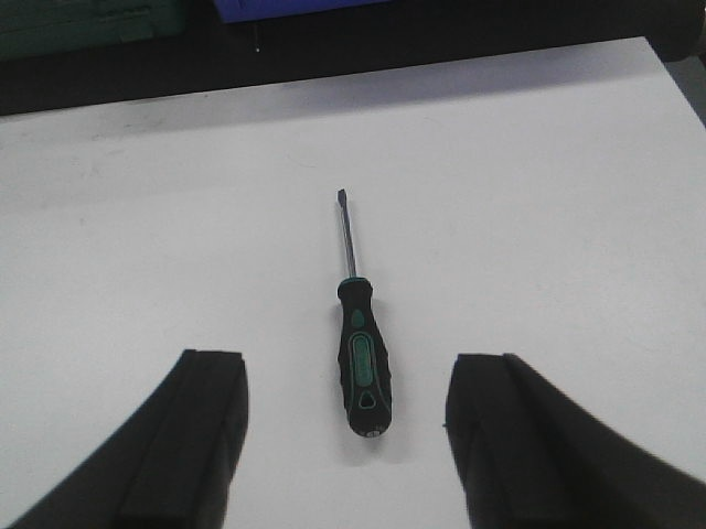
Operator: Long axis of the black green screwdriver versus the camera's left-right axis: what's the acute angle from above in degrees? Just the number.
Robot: 86
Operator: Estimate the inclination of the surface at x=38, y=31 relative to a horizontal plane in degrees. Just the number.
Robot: 89
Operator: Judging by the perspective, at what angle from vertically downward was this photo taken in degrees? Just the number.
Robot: 37
